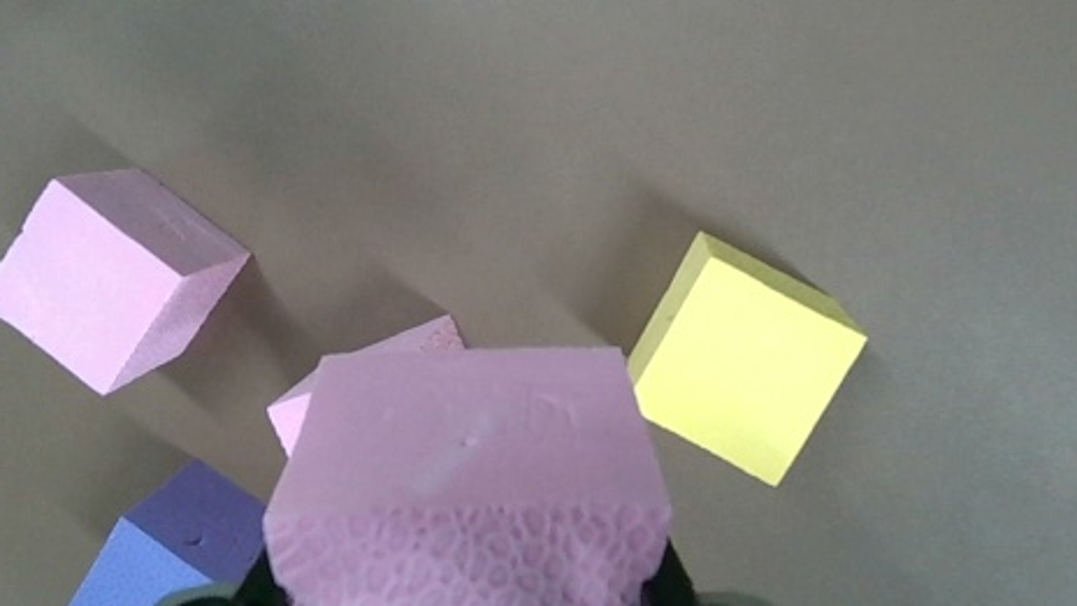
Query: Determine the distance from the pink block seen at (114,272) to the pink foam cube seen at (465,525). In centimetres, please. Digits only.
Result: 25.8
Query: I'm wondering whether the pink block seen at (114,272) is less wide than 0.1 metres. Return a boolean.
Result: True
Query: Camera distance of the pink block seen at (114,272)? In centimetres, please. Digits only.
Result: 33.5
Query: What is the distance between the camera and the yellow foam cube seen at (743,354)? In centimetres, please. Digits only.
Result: 30.9
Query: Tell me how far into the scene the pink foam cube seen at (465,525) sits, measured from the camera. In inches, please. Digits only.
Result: 4.9
